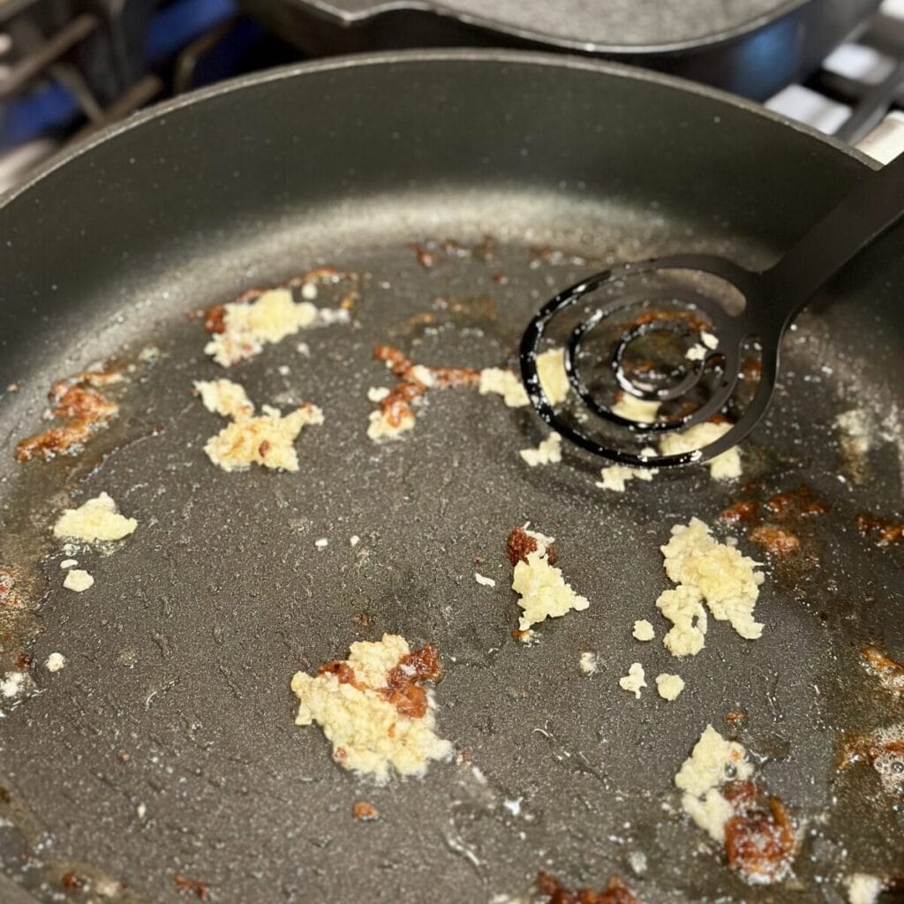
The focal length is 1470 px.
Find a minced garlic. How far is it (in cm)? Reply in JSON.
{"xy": [370, 713], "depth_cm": 37.5}
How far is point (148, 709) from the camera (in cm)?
37.8
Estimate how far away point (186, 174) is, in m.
0.455
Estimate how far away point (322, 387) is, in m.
0.439
